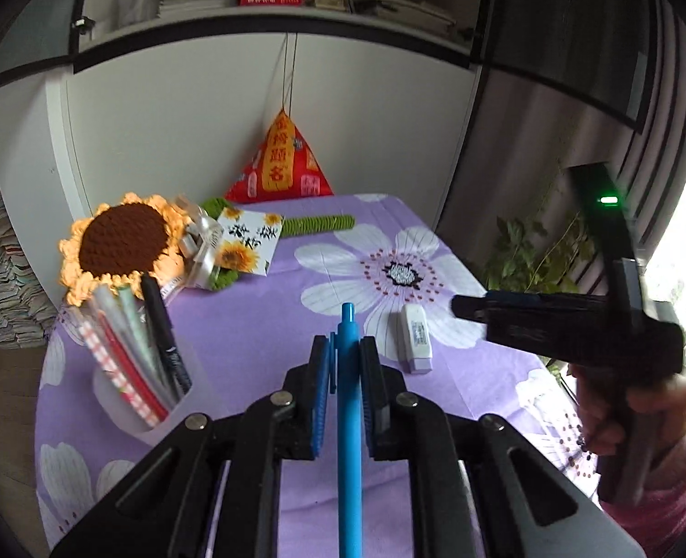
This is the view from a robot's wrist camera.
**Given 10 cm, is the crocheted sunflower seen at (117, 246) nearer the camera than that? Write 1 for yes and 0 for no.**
0

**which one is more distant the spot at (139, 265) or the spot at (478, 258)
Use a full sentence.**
Comparing the spot at (139, 265) with the spot at (478, 258), the object at greater depth is the spot at (478, 258).

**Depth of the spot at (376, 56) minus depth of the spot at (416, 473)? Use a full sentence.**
The distance from the camera to the spot at (376, 56) exceeds that to the spot at (416, 473) by 43.7 cm.

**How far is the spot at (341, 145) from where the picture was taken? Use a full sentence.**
The depth of the spot at (341, 145) is 62.9 cm.

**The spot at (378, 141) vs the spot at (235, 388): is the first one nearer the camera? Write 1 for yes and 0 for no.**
0

